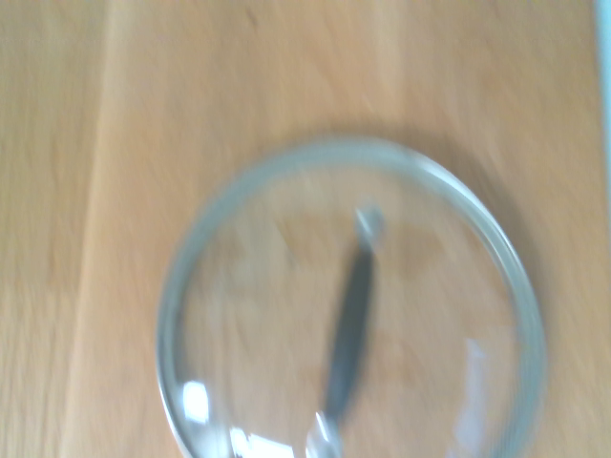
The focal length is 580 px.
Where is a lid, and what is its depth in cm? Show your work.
Location: (348, 312)
Endpoints: (162, 298), (535, 298)
Size in pixels = 535 - 162 = 373 px
Physical size ~ 17.6 cm
Distance from the camera = focal length * physical size / size in pixels = 580 * 17.6 / 373 = 27.4 cm
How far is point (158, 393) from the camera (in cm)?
27.1
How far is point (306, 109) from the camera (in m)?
0.293
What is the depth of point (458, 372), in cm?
27.0
